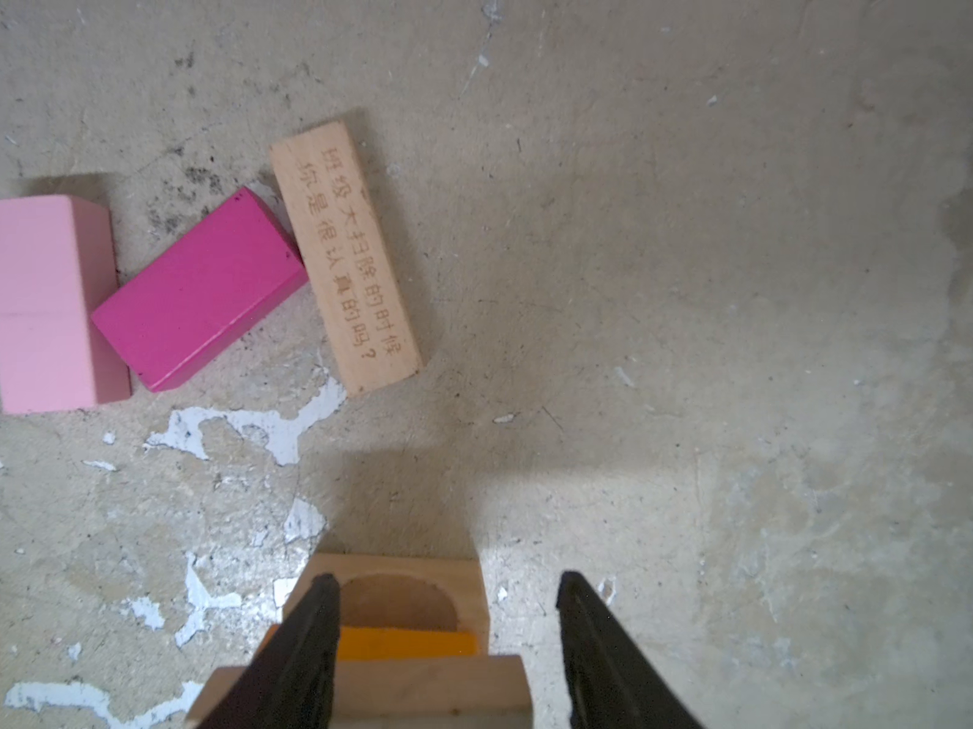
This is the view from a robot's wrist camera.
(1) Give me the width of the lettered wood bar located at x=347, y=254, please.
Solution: 25 mm
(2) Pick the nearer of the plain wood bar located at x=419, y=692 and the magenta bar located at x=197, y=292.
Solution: the plain wood bar
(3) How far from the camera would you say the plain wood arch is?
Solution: 131 mm
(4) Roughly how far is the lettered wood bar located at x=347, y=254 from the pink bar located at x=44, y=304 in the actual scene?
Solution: 93 mm
